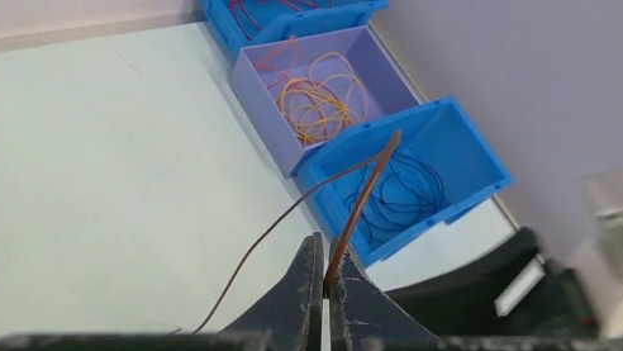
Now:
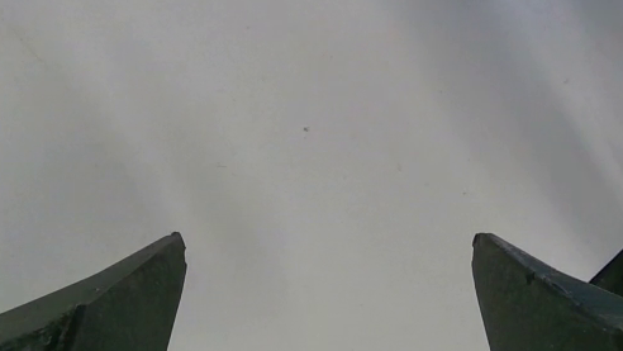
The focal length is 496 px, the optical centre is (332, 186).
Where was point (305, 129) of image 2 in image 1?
out of view
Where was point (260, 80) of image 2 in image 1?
hidden
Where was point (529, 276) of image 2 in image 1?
on the gripper
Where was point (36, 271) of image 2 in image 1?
out of view
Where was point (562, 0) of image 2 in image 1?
[407, 275]
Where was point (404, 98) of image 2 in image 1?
out of view
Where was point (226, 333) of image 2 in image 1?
out of view
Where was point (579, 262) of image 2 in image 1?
out of view
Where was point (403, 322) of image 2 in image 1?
out of view
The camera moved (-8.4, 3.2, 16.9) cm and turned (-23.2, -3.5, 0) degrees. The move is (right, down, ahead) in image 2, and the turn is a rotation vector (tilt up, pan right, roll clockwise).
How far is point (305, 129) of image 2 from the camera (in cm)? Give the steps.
Same point in image 1: out of view, so can't triangulate
Estimated depth: about 37.4 cm
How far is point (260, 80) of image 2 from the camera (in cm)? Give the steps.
Same point in image 1: hidden, so can't triangulate
Estimated depth: about 36.6 cm
